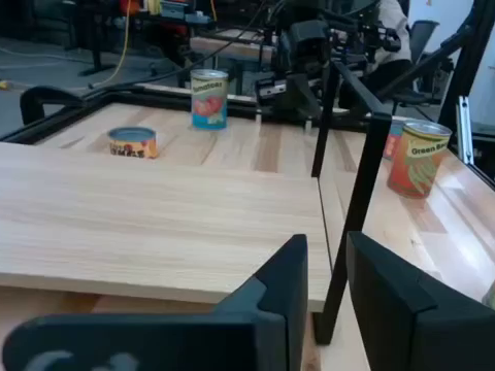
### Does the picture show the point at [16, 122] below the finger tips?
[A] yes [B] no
[B]

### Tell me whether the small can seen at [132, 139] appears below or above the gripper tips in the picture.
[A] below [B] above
[B]

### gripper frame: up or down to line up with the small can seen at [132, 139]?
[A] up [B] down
[B]

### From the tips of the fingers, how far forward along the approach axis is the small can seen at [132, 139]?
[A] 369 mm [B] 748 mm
[A]

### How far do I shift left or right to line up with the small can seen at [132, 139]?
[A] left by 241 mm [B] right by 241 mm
[A]

